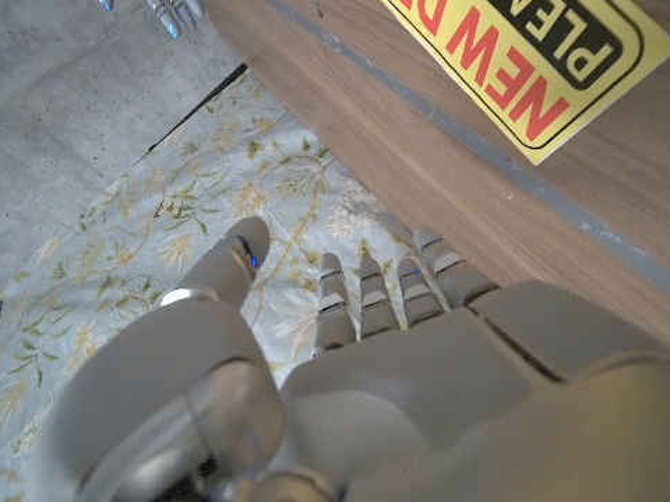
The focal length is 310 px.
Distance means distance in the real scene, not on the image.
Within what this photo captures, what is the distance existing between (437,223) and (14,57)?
94.6 centimetres

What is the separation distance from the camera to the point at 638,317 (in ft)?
0.767

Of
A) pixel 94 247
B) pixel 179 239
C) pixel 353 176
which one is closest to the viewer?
pixel 353 176

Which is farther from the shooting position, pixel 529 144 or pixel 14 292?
pixel 14 292

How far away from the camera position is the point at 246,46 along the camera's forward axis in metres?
0.721

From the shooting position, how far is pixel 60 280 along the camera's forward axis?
2.489ft

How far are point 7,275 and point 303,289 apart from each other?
1041 millimetres

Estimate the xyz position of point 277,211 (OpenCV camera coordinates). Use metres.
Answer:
(-0.116, -0.073, 0.628)

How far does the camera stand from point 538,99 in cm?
19.8

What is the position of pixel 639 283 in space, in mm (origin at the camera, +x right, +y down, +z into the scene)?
(213, 21, 215)

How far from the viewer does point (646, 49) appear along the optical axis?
141 millimetres

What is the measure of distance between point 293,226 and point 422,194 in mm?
267

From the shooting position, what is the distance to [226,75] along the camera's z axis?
3.155 ft

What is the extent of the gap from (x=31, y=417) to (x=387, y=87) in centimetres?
82.3

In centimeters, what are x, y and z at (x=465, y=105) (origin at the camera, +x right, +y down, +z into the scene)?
(10.6, -10.8, 25.4)

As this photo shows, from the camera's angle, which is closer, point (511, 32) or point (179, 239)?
point (511, 32)

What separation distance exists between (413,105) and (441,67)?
2.46 inches

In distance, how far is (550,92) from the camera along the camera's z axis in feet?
0.619

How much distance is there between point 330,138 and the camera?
60.2cm

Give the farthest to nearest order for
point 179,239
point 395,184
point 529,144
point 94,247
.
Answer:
point 94,247
point 179,239
point 395,184
point 529,144

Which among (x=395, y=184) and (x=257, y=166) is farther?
(x=257, y=166)

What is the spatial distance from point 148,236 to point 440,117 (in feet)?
2.259

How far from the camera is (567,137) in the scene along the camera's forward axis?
197 mm
